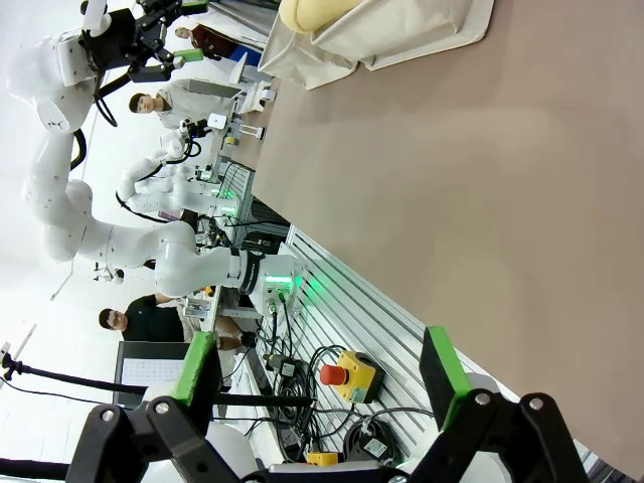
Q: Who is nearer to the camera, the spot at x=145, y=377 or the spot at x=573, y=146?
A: Depth-wise, of the spot at x=145, y=377 and the spot at x=573, y=146, the nearer is the spot at x=573, y=146.
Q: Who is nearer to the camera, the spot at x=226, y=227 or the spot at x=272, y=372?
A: Depth-wise, of the spot at x=226, y=227 and the spot at x=272, y=372, the nearer is the spot at x=272, y=372.
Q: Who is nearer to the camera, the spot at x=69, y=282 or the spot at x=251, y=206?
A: Depth-wise, of the spot at x=69, y=282 and the spot at x=251, y=206, the nearer is the spot at x=251, y=206.
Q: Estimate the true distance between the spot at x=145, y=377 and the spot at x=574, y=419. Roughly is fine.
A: Straight-line distance, the spot at x=145, y=377 to the spot at x=574, y=419: 124 cm.
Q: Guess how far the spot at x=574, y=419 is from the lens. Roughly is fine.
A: The spot at x=574, y=419 lies at roughly 20 cm from the camera.
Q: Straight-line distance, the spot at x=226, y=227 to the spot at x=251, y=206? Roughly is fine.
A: The segment joining the spot at x=226, y=227 and the spot at x=251, y=206 has a length of 22 cm.
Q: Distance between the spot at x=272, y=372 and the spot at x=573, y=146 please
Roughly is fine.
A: The Euclidean distance from the spot at x=272, y=372 to the spot at x=573, y=146 measures 98 cm.
